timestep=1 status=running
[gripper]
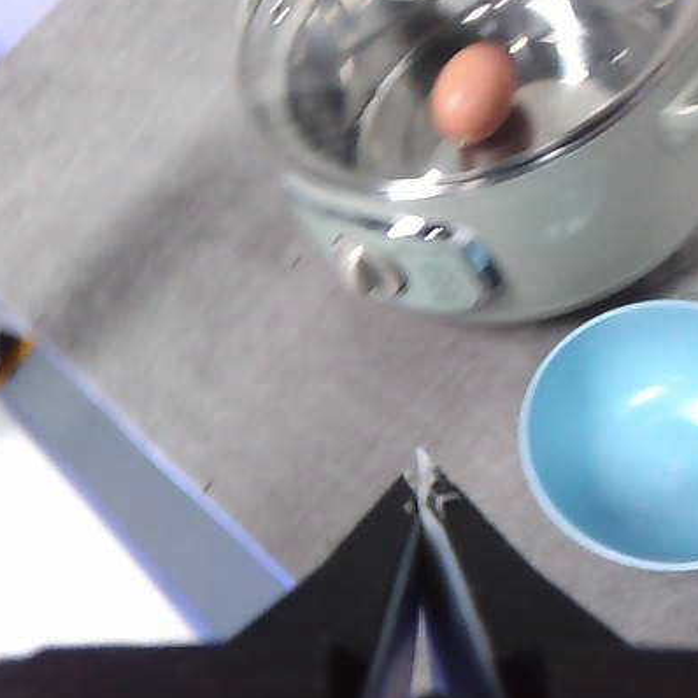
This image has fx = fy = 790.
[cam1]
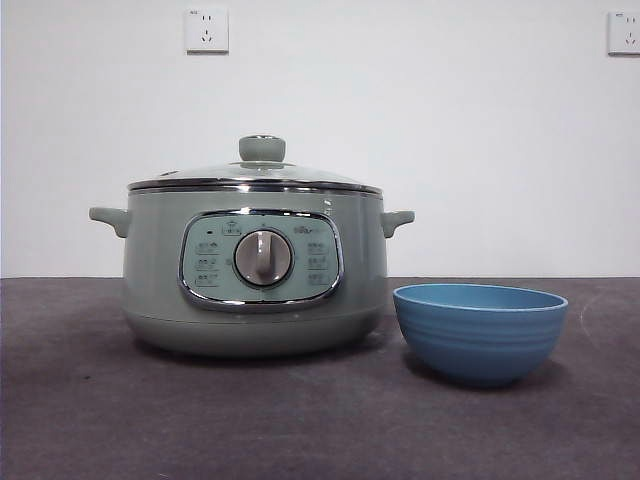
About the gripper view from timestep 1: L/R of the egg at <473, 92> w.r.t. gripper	Right
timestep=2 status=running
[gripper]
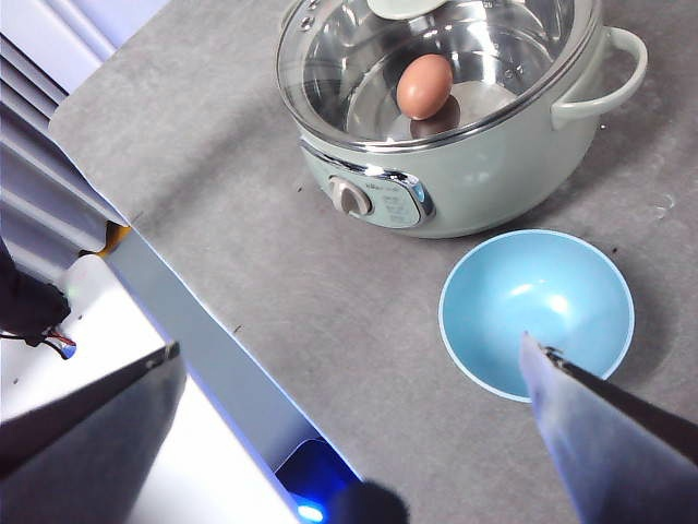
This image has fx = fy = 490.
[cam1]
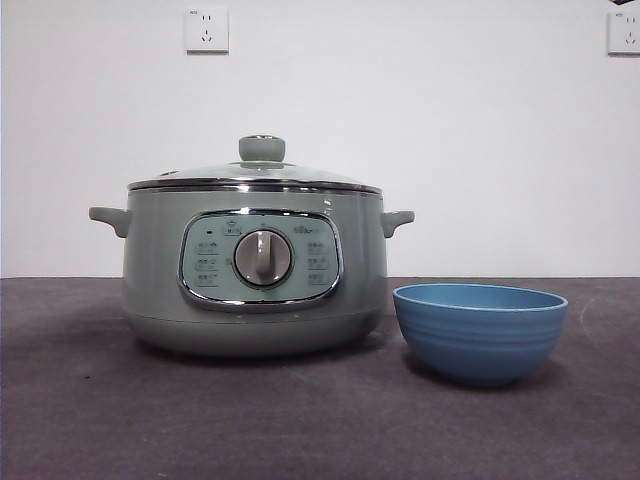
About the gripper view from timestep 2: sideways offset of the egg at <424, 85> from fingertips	Right: 5.5 centimetres
